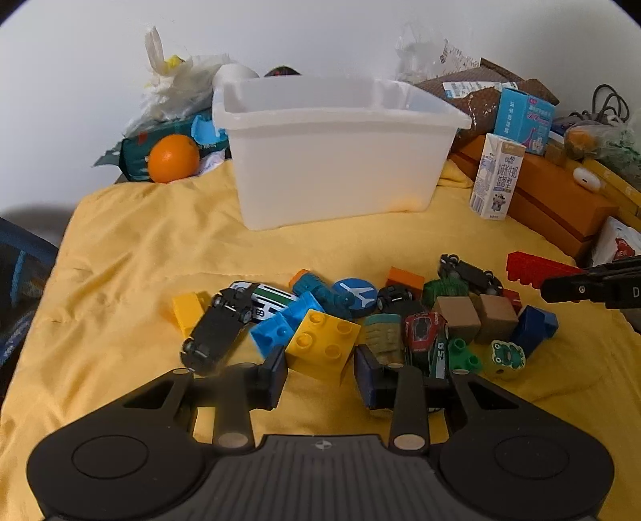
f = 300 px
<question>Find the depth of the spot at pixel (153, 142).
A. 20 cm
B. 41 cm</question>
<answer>B</answer>
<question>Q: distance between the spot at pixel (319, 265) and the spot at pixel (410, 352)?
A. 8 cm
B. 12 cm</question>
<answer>B</answer>
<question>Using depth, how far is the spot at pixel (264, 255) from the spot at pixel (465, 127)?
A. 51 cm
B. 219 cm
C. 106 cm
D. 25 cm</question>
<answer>D</answer>
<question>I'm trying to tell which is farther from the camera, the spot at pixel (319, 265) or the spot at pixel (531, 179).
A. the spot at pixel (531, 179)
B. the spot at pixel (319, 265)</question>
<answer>A</answer>
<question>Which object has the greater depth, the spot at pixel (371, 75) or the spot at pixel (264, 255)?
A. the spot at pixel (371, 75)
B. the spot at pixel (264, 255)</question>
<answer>A</answer>
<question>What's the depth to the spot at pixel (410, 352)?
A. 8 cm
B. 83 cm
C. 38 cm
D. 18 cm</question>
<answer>D</answer>
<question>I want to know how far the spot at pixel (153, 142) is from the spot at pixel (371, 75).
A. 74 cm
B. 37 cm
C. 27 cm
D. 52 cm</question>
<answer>D</answer>
